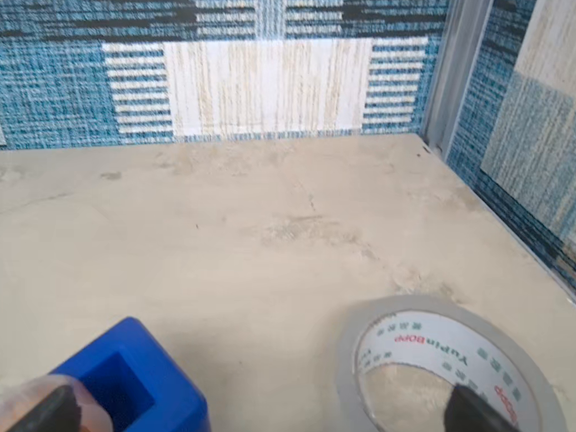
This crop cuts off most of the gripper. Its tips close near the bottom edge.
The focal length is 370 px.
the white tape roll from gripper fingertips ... 0.147 m
